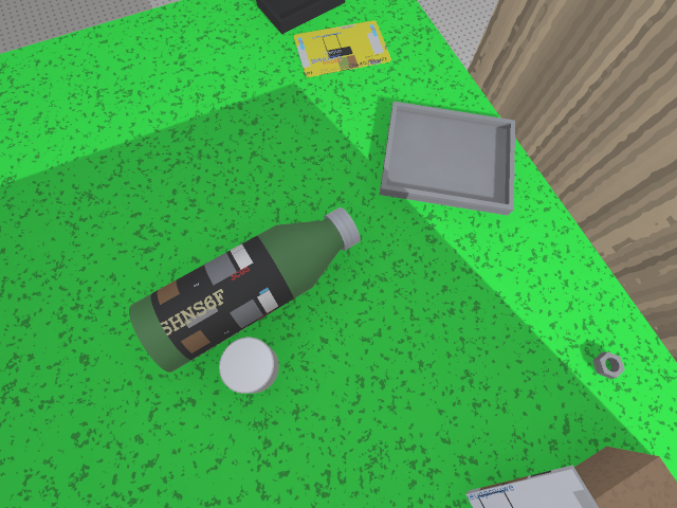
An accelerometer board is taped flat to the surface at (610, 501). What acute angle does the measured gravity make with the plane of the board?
Roughly 90 deg

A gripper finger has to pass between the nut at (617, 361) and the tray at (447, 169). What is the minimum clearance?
Roughly 126 mm

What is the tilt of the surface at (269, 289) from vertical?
Roughly 48 deg

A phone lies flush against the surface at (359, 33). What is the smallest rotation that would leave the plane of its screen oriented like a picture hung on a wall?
Roughly 90 deg

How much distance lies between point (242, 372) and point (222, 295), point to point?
Roughly 51 mm

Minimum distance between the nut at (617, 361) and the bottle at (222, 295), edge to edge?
Roughly 196 mm

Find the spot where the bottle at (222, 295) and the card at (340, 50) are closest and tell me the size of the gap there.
Roughly 155 mm

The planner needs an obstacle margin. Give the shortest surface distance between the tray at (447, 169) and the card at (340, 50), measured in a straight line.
Roughly 54 mm

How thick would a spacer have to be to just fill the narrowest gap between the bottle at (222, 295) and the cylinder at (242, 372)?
Roughly 5 mm

